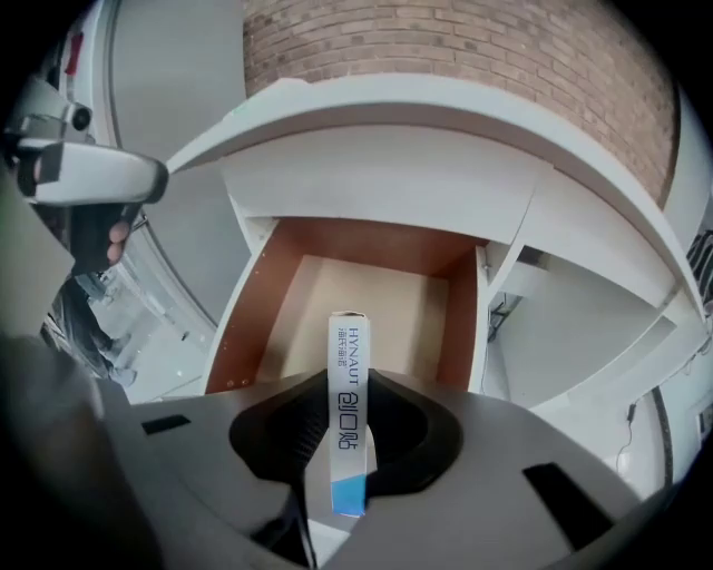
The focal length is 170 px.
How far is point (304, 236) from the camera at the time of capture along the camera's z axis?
265 millimetres

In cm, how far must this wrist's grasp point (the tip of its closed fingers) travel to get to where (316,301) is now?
18.8

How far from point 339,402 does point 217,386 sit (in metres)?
0.194

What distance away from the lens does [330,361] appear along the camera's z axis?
0.096 metres

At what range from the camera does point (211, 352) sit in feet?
0.543

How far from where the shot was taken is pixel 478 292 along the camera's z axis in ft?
0.513

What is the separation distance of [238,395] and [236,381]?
203mm

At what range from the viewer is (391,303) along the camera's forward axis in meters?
0.266

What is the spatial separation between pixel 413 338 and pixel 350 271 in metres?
0.154

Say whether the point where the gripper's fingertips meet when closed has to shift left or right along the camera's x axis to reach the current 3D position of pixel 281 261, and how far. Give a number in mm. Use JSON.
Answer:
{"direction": "left", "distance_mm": 116}

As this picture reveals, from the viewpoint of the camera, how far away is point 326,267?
0.303m

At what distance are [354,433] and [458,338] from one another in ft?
0.515

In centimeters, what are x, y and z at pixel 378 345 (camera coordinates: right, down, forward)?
(3.4, 9.1, 24.5)

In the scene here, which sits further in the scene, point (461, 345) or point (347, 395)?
point (461, 345)

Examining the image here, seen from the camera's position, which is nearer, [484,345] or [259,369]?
[484,345]

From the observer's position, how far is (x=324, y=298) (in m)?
0.282

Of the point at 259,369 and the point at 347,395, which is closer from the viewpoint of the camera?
the point at 347,395

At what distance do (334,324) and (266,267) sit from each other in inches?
7.35

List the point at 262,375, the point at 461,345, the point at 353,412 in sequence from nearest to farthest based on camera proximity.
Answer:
the point at 353,412
the point at 461,345
the point at 262,375

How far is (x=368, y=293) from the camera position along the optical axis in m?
0.276

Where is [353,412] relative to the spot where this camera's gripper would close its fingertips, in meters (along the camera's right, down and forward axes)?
(0.006, 0.029, -0.013)

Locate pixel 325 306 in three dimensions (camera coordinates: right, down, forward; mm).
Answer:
(-50, 36, 277)

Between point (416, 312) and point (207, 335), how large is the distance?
63.1 centimetres

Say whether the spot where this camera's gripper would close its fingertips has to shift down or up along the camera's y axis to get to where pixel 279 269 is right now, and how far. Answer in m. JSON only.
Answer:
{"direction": "up", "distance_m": 0.078}

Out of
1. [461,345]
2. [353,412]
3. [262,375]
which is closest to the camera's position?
[353,412]

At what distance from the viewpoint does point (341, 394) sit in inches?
3.73

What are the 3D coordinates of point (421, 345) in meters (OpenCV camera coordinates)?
(0.099, 0.091, 0.236)
